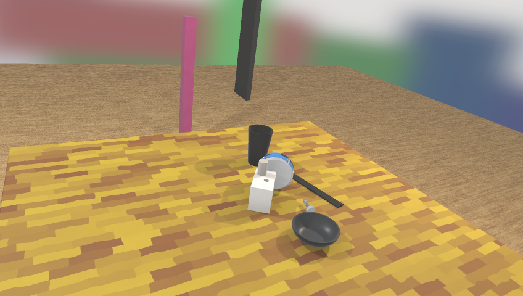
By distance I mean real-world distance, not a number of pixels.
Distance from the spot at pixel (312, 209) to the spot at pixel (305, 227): 5.7 centimeters
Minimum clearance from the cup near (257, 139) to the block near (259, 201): 11.1 centimeters
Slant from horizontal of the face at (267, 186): 1°
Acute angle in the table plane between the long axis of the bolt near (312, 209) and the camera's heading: 20°
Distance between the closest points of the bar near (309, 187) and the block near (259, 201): 9.0 centimeters
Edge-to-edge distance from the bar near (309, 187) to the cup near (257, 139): 7.1 centimeters
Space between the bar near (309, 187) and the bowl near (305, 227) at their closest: 9.0 centimeters
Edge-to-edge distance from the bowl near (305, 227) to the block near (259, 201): 6.1 centimeters
